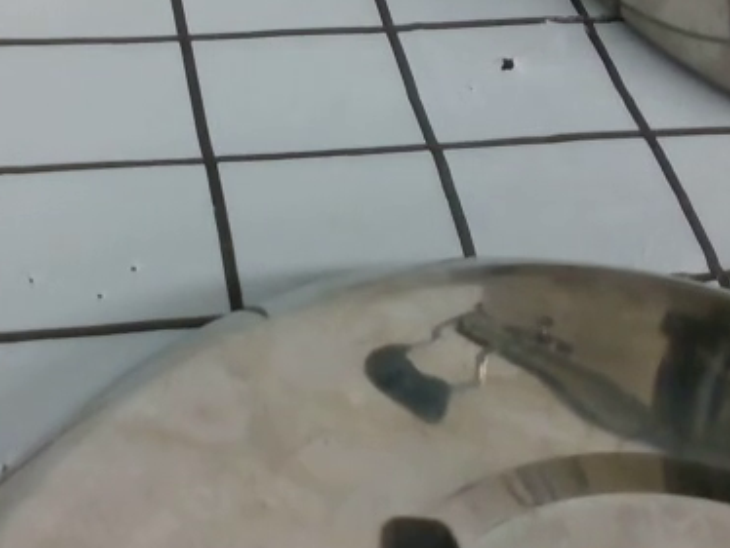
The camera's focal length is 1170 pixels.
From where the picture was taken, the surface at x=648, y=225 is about 24.8 centimeters away.
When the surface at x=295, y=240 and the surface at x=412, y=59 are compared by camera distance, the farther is the surface at x=412, y=59.
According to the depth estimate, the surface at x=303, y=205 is 23.6 centimeters from the camera.
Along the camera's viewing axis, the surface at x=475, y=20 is 28.6 centimeters out.
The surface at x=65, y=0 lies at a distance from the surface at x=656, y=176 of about 13.7 centimeters.
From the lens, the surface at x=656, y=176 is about 25.8 centimeters away.
